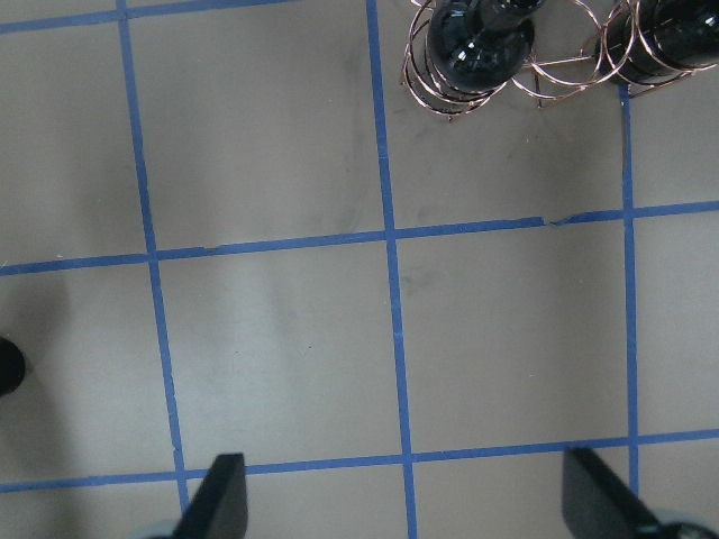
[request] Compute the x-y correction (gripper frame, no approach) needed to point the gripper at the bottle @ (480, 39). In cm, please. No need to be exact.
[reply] It's 6 centimetres right and 19 centimetres up in the gripper's frame.
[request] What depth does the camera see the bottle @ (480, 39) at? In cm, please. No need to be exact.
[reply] Its depth is about 33 centimetres.
